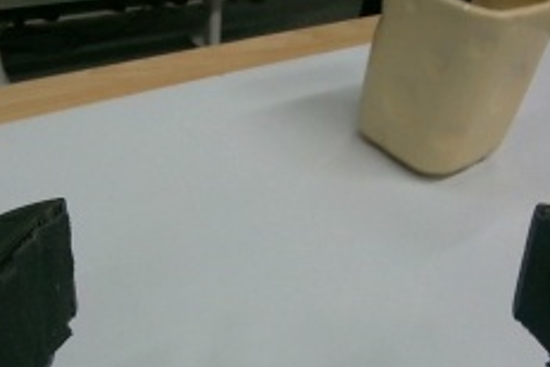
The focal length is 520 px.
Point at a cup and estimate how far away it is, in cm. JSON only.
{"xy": [458, 63], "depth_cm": 28.6}
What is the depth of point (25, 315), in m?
0.08
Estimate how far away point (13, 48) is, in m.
1.86
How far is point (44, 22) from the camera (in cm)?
203.1
